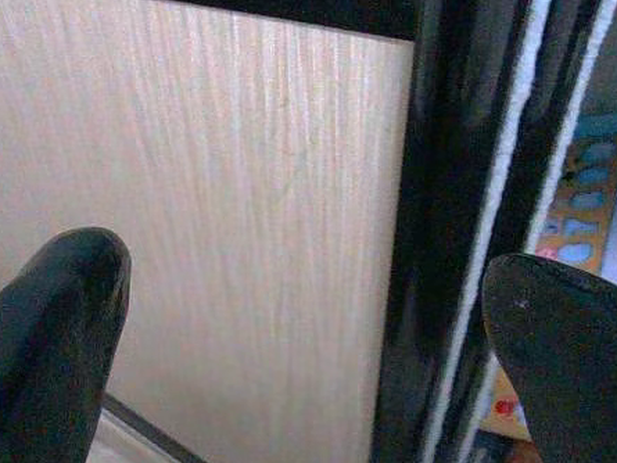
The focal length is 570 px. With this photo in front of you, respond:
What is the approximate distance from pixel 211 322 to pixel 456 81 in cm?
29.3

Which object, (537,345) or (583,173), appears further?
(583,173)

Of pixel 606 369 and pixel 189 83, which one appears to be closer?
pixel 606 369

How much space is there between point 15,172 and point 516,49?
43.9cm

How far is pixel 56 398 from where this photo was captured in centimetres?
6.7

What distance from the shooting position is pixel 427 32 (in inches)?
8.32

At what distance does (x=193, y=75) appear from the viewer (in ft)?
0.97

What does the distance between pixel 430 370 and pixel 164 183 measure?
0.20m

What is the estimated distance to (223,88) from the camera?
28.9 centimetres

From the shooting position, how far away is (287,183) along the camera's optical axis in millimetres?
305

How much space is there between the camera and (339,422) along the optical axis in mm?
425

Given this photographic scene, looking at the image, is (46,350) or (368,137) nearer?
(46,350)

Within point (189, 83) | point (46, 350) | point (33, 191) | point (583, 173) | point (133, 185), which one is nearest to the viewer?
point (46, 350)

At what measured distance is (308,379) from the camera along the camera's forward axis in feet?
1.36

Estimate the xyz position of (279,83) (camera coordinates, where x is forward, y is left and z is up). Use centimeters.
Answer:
(26.8, 1.4, 7.0)

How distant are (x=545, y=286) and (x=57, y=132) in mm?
400

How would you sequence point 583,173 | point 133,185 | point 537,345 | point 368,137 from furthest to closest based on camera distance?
point 583,173 → point 133,185 → point 368,137 → point 537,345

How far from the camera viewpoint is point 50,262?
7.8cm

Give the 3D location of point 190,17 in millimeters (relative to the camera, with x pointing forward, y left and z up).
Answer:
(275, 58, 106)

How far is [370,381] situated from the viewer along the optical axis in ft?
1.22

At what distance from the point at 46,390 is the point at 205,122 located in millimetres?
263

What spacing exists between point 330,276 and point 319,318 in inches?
1.68

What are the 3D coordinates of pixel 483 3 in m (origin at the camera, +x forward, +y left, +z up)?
(0.198, -0.060, 0.079)
